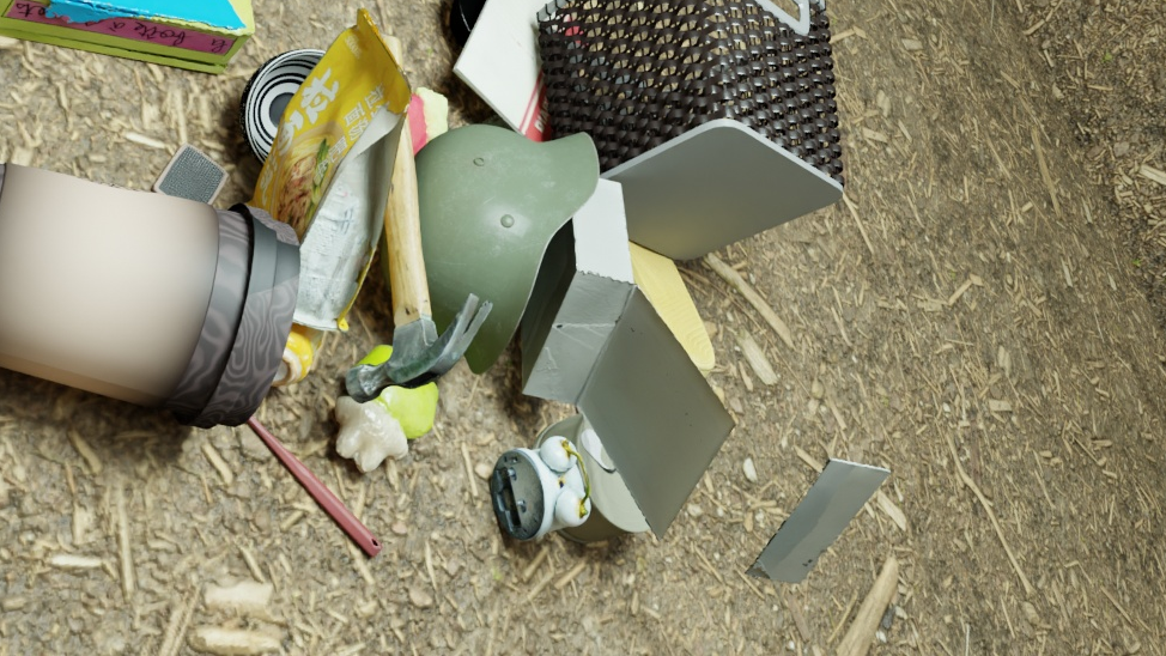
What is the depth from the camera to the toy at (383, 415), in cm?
96.8
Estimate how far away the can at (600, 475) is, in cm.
108.6
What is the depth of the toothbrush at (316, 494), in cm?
91.1
